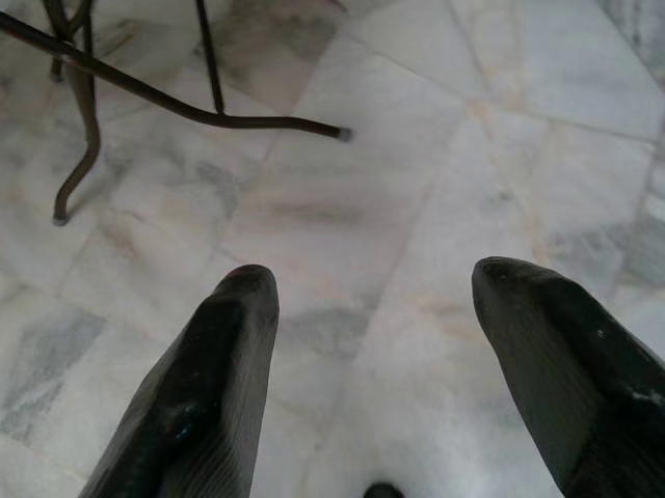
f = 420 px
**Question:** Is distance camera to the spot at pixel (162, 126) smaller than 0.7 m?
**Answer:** No.

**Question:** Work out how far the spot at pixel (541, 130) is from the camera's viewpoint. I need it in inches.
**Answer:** 30.1 in.

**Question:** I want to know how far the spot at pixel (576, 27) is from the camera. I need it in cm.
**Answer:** 82.3 cm.

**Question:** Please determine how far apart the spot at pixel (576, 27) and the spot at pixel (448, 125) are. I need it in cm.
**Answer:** 33.1 cm.

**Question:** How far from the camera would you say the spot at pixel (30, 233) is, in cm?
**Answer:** 89.8 cm.

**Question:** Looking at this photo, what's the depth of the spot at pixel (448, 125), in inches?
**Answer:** 31.4 in.

